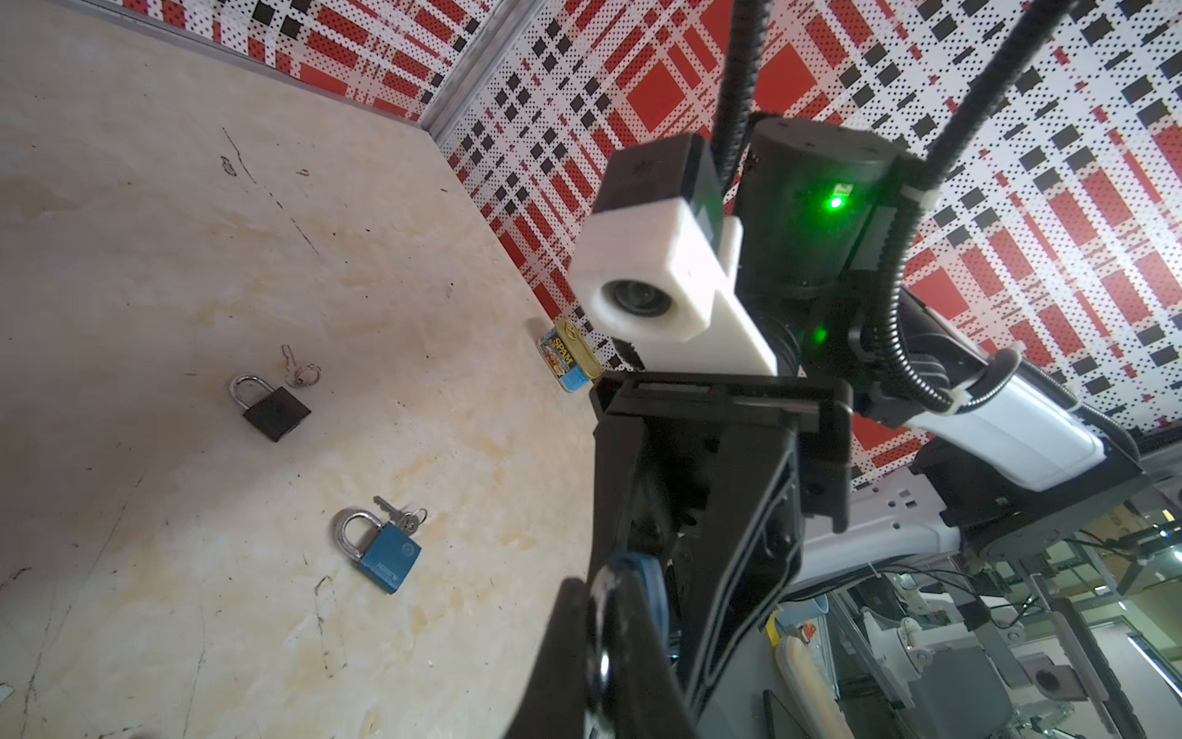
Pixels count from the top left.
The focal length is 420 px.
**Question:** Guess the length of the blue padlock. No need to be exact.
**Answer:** 6 cm, roughly.

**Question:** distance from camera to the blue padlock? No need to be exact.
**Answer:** The depth is 31 cm.

